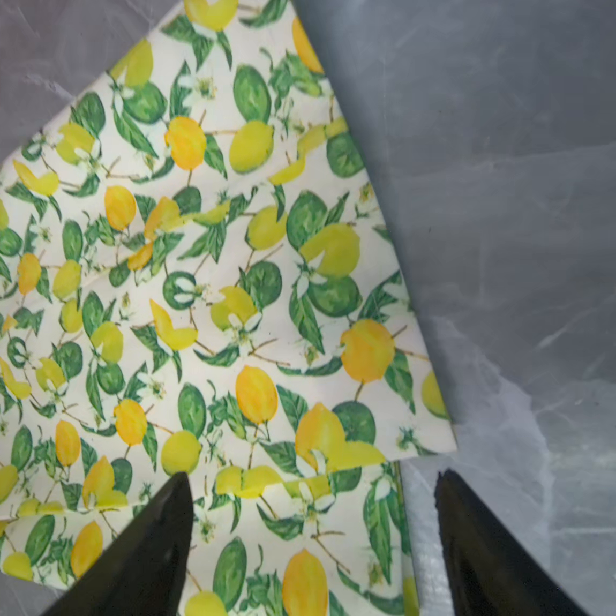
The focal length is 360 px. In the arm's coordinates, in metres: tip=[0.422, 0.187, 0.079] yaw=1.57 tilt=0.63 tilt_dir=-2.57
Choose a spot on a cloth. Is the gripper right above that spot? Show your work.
Cloth: pixel (149, 313)
Where the gripper would land: (365, 431)
Error right in the picture: about -0.111 m
Error up in the picture: about 0.042 m
Picture right, in the arm's axes = (cos(yaw), sin(yaw)) = (cos(1.57), sin(1.57)) = (0.001, 1.000)
Picture up, in the arm's axes = (-sin(yaw), cos(yaw)) = (-1.000, 0.001)
Move = error right * picture right + error up * picture up = -0.111 * (0.001, 1.000) + 0.042 * (-1.000, 0.001) = (-0.042, -0.111) m
Target = tip + move = (0.422, 0.187) + (-0.042, -0.111) = (0.380, 0.076) m
Length of the move = sqrt((-0.042)^2 + (-0.111)^2) = 0.119 m
Lined up (within 0.02 m)? 0.119 >= 0.02, so no
